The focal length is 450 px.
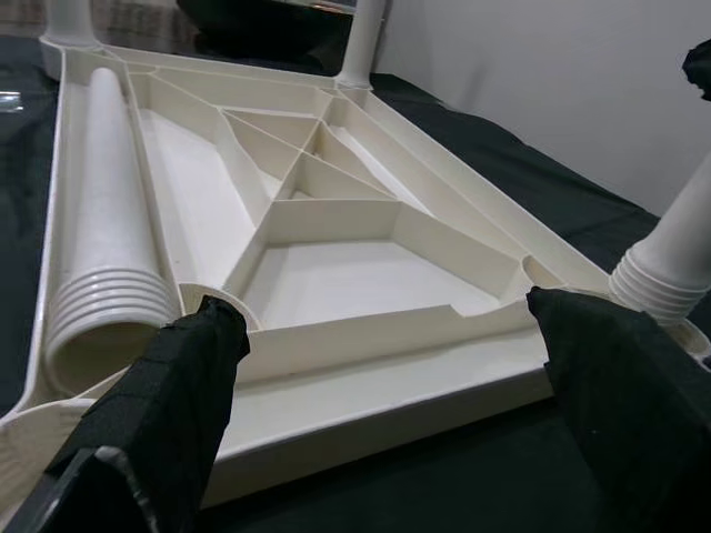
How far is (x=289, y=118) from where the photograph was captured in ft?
1.321

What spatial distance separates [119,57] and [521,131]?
0.590 m

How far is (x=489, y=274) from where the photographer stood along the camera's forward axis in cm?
30.8

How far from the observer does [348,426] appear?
0.171m

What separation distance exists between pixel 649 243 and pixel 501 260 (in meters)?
0.088

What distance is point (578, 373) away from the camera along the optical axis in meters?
0.085

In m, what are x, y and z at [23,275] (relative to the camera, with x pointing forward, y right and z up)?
(0.227, -0.171, -0.004)

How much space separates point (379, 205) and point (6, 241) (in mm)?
218

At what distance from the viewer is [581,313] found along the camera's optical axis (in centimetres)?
8.7

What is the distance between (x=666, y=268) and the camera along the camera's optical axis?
0.275 m

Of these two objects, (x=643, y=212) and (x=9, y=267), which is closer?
(x=9, y=267)

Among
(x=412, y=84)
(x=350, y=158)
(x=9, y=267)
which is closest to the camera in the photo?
(x=9, y=267)

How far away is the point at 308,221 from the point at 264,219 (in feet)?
0.106

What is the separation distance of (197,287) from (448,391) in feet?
0.385

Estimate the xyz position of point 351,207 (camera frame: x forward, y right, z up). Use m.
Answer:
(0.306, -0.009, 0.040)

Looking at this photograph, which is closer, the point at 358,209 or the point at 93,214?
the point at 93,214

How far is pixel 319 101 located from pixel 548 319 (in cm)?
48.9

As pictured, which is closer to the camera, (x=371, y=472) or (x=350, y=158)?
(x=371, y=472)

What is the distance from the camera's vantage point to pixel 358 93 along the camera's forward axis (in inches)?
21.36

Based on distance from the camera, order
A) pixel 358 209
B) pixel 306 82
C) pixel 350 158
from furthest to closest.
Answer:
pixel 306 82 → pixel 350 158 → pixel 358 209

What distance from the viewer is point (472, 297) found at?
304 millimetres

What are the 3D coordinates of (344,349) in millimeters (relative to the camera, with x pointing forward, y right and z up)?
(211, -9, -38)

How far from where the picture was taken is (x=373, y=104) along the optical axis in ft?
1.729
